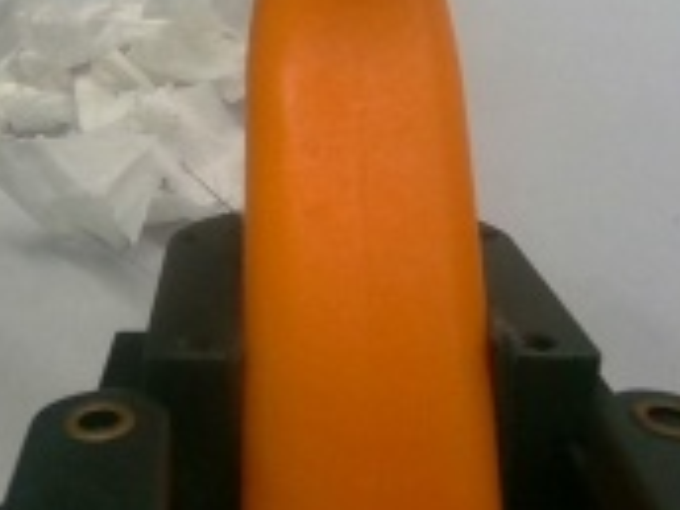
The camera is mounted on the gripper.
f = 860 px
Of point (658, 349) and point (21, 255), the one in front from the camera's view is point (658, 349).
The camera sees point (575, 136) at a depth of 0.265 metres.
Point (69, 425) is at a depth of 0.069 metres.
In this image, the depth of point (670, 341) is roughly 0.211 metres.
